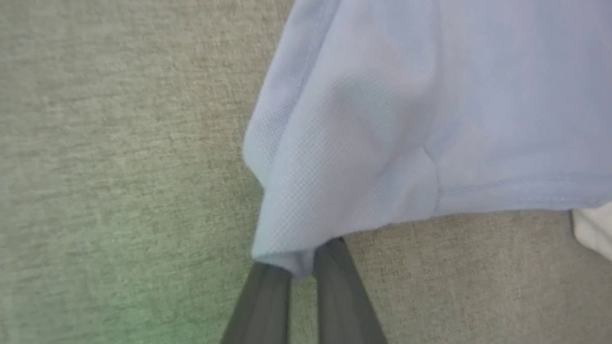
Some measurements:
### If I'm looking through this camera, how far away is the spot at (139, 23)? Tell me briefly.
Close to 8.4 cm.

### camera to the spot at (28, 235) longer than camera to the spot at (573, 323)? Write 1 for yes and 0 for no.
0

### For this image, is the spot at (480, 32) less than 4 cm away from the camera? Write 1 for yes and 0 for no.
0

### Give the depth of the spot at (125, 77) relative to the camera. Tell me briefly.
8.3 cm from the camera.

